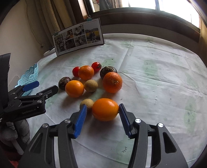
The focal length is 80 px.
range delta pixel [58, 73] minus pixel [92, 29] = -2 inches
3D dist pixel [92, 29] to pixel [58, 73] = 10 inches
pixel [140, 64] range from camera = 8 inches
